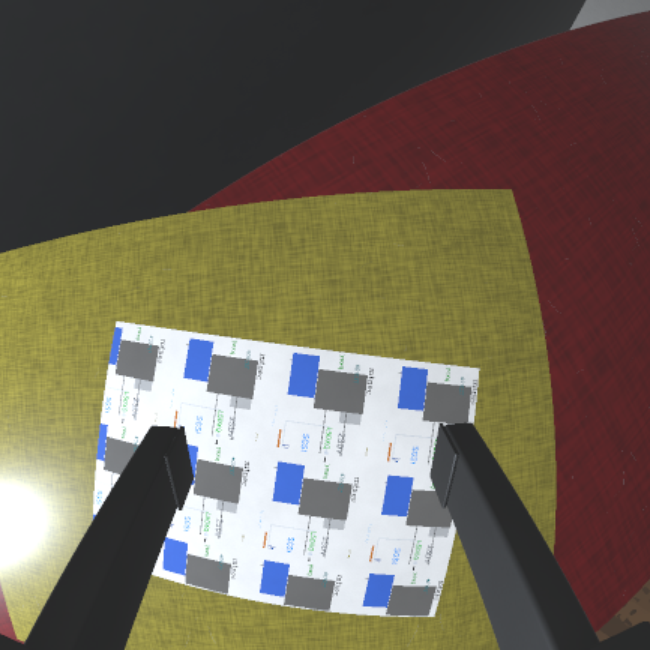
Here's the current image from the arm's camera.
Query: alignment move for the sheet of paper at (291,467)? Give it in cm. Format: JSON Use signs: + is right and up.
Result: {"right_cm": -1.2, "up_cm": -10.6}
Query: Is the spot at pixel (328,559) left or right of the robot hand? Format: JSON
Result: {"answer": "right"}
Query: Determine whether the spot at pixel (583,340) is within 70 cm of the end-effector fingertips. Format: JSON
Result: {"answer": true}
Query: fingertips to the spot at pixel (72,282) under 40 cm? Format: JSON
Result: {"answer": true}
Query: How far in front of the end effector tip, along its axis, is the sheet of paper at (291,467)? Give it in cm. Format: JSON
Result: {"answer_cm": 12.5}
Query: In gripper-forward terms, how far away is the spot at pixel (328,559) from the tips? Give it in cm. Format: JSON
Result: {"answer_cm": 8.9}
